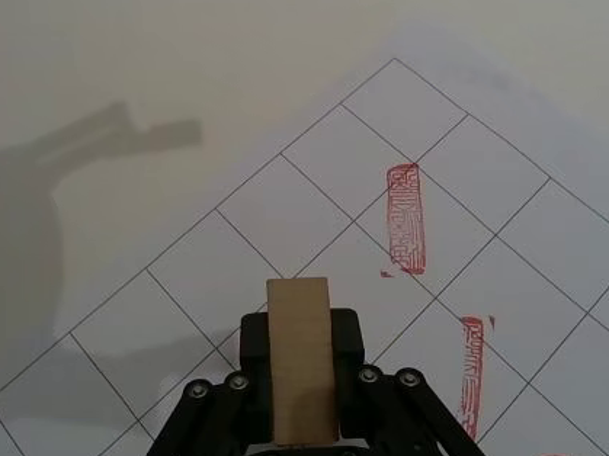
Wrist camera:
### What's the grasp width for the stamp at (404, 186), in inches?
Roughly 0.5 inches.

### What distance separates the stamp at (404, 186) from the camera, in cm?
It's roughly 19.6 centimetres from the lens.

